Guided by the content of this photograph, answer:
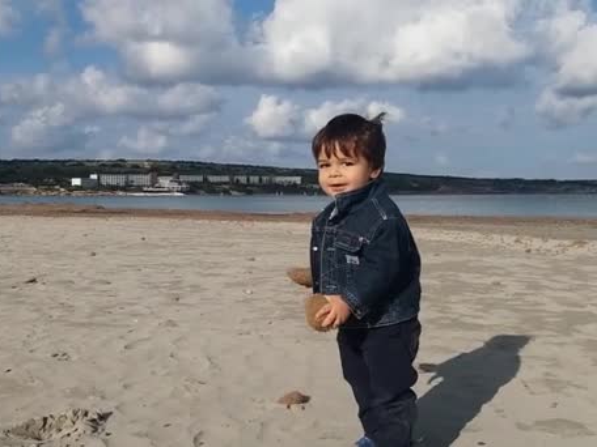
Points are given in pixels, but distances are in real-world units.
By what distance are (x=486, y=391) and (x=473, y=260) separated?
761 centimetres

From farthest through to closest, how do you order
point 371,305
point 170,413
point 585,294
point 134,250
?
point 134,250 → point 585,294 → point 170,413 → point 371,305

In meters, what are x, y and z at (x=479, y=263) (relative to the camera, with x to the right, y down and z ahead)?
(2.96, 0.65, 10.97)

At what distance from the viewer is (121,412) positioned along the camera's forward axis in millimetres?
3623

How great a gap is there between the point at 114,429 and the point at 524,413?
2.17 meters

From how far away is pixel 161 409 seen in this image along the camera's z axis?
12.1ft

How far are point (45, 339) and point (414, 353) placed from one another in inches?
121

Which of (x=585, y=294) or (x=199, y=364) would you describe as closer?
(x=199, y=364)

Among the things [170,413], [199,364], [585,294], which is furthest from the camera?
[585,294]

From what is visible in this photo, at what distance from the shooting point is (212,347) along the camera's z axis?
16.3ft

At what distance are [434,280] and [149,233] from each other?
1050 centimetres

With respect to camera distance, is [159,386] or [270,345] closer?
[159,386]

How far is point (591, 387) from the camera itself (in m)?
4.08

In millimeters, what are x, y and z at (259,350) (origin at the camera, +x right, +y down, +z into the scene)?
(-281, 930, 4909)

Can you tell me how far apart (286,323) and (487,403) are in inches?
91.7

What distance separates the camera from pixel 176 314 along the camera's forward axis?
6124 millimetres

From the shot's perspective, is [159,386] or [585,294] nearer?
[159,386]

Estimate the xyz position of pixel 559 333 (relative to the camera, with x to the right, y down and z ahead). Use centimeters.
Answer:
(215, 91, 553)

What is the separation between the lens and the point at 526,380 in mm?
4248

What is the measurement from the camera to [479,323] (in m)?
5.98

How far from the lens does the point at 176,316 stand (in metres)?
6.00

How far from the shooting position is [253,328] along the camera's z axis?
565 cm

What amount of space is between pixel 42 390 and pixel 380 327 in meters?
2.09
